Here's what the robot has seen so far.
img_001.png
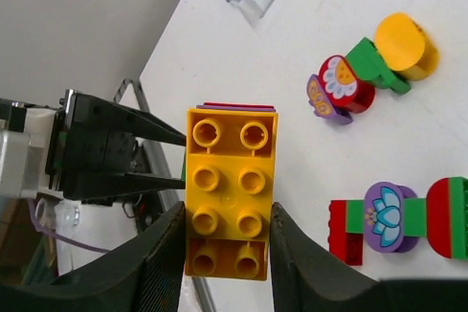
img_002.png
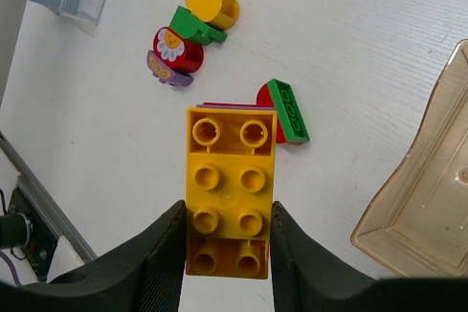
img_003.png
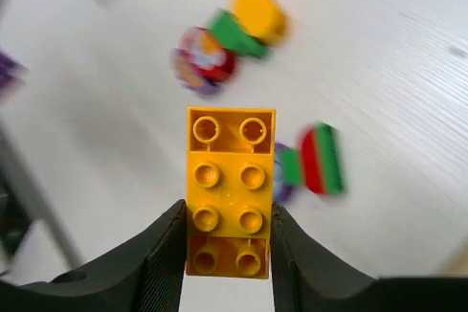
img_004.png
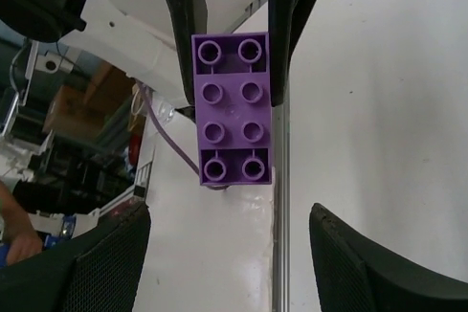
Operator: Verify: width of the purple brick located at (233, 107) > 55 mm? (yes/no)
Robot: no
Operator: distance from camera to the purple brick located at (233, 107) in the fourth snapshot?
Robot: approximately 159 mm
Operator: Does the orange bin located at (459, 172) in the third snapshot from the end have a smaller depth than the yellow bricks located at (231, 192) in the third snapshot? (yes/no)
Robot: no
